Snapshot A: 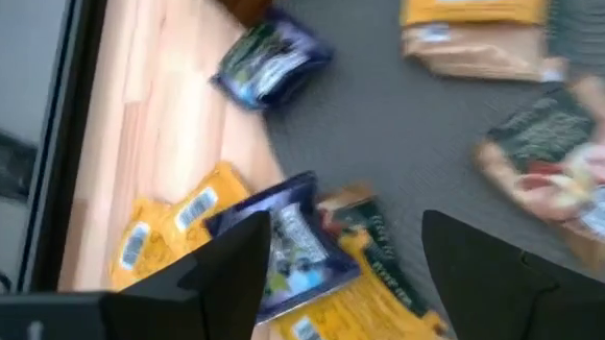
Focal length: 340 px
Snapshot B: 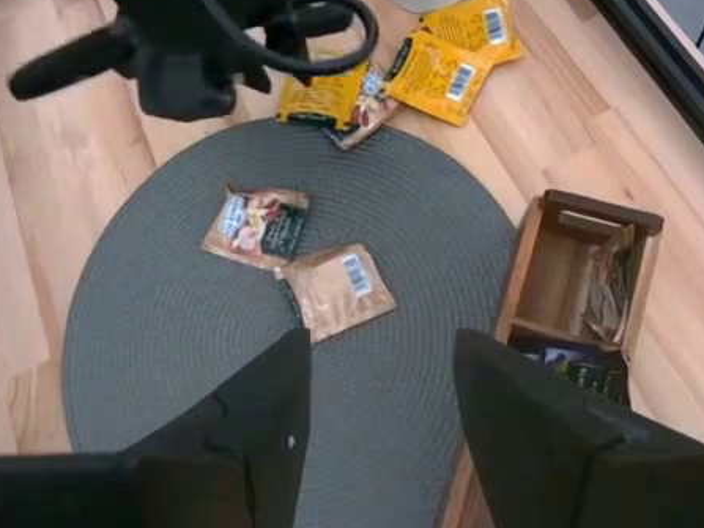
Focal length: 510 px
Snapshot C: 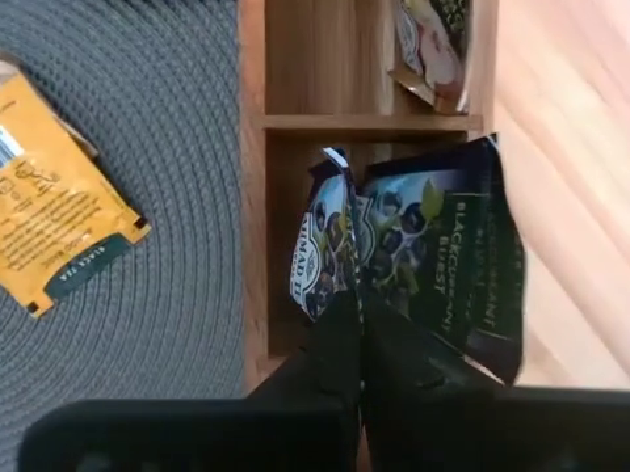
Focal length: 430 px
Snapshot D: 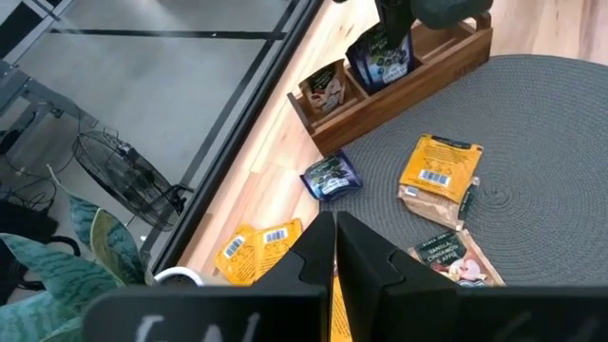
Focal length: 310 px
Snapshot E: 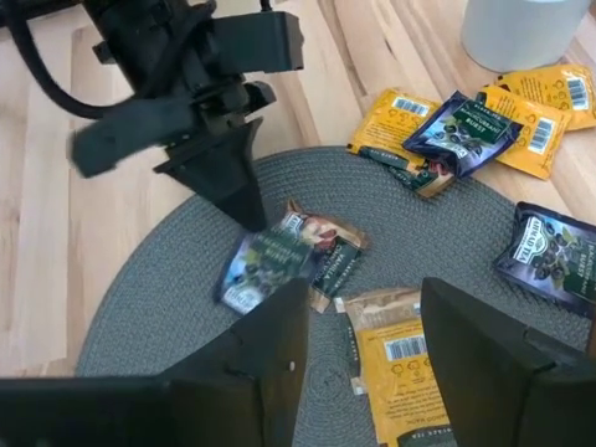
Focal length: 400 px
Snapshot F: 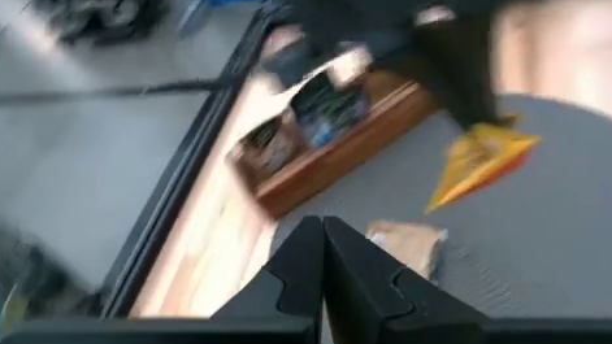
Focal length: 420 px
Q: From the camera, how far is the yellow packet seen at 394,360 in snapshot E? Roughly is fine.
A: approximately 0.25 meters
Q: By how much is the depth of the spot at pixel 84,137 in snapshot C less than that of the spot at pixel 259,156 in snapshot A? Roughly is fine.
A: 0.04 meters
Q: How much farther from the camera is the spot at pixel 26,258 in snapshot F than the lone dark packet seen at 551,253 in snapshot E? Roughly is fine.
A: 0.98 meters
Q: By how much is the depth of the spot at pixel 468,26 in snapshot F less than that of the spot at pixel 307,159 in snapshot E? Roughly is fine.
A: 0.16 meters
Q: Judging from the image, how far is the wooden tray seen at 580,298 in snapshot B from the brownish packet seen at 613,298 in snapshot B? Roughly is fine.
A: approximately 0.04 meters
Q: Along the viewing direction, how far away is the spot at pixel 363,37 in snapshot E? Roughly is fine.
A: approximately 0.39 meters
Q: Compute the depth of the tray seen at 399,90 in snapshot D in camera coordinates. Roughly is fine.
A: approximately 0.36 meters
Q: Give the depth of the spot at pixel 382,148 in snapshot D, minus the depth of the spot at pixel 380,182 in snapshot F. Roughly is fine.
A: -0.07 meters
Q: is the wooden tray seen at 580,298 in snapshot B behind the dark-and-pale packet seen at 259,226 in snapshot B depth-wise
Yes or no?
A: no
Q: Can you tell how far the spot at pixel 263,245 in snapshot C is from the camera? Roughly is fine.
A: approximately 0.13 meters
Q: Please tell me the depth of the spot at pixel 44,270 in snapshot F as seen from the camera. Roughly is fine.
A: approximately 1.26 meters
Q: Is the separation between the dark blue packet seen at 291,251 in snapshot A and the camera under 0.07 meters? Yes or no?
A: no
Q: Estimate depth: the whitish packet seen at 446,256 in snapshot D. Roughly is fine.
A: approximately 0.30 meters
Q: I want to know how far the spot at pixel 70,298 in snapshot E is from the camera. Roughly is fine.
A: approximately 0.33 meters
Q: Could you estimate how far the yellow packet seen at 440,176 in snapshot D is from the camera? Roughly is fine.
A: approximately 0.33 meters
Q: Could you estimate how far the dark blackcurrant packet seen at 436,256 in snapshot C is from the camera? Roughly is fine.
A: approximately 0.12 meters
